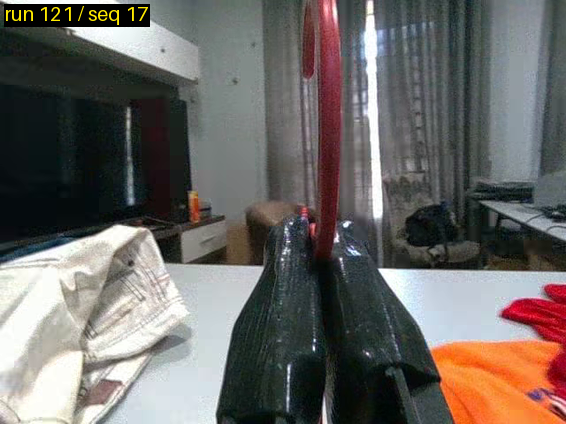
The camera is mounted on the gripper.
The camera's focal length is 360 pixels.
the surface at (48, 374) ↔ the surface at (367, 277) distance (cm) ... 37.0
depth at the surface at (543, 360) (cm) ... 31.9
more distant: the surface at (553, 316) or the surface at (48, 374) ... surface at (553, 316)
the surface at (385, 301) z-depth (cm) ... 6.5
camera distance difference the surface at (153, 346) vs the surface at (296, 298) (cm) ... 40.1
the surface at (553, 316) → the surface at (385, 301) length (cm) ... 55.7
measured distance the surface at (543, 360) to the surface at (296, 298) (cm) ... 36.2
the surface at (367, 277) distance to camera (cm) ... 6.9
